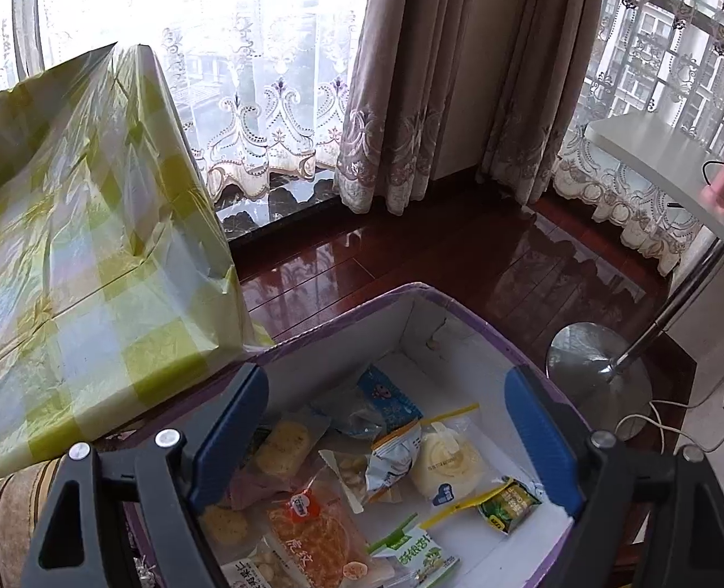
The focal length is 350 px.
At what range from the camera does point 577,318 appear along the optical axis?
3.641 feet

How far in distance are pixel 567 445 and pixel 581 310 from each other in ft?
4.388

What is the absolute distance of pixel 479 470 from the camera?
0.277m

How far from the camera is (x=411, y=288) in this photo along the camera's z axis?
0.989 ft

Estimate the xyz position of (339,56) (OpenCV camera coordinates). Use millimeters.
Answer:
(-86, -745, 911)

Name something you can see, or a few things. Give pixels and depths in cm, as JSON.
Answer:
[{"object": "orange packet", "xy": [320, 539], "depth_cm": 22.3}, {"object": "green-and-white packet", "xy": [421, 555], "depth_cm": 22.6}, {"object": "round pale cake", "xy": [447, 459], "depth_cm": 27.2}, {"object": "white desk", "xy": [664, 161], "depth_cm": 33.6}]

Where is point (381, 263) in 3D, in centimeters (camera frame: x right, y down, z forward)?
(6.6, -10.4, 117.4)

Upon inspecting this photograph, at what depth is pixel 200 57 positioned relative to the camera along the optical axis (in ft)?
2.133

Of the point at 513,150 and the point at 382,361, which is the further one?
the point at 513,150

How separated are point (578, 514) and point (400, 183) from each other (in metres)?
1.115

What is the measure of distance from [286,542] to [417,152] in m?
1.083

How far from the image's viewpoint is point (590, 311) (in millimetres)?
1151

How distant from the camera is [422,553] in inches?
8.96

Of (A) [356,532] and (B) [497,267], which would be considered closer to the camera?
(A) [356,532]

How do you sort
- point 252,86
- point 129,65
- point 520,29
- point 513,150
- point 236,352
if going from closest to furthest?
point 236,352, point 129,65, point 252,86, point 520,29, point 513,150

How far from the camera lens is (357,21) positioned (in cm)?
82.0

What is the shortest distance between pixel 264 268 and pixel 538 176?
1.142m

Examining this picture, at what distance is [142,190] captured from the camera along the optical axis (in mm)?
263
